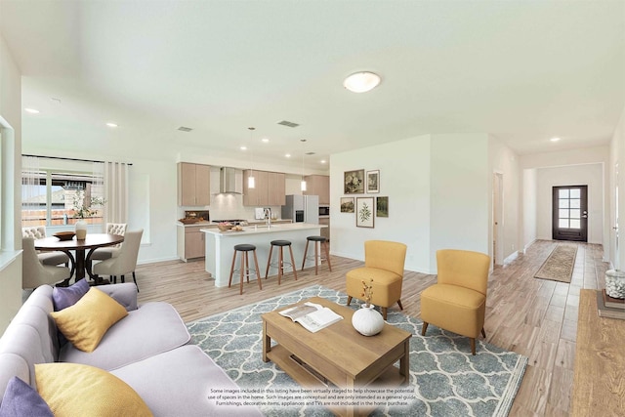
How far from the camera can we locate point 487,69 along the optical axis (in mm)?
2551

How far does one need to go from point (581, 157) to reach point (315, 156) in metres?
6.24

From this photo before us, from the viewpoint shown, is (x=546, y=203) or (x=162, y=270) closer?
(x=162, y=270)

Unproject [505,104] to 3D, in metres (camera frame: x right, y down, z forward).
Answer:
(2.52, -1.36, 3.41)

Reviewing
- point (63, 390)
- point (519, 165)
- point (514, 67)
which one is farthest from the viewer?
point (519, 165)

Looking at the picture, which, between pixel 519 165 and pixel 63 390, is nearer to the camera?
pixel 63 390

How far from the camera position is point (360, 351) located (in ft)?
5.62

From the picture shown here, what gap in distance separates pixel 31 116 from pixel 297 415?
5431mm

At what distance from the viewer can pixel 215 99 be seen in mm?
3271

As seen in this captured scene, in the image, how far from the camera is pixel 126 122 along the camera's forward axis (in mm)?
4164

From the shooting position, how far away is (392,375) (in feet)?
6.53

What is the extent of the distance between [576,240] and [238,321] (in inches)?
461

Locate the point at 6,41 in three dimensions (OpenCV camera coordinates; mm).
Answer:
(-2467, -1346, 2107)

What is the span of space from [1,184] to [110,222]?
3.42 m

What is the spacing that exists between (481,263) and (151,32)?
3.55m

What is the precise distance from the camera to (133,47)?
221 centimetres

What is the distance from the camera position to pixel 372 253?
11.7ft

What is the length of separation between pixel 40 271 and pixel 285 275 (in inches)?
134

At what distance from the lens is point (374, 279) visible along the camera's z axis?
10.3 ft

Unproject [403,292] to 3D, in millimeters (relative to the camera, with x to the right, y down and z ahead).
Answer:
(1392, 1280, 3986)

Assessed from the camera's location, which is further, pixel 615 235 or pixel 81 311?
pixel 615 235

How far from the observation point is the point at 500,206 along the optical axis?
570 centimetres

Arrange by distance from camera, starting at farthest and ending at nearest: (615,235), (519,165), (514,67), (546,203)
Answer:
1. (546,203)
2. (519,165)
3. (615,235)
4. (514,67)
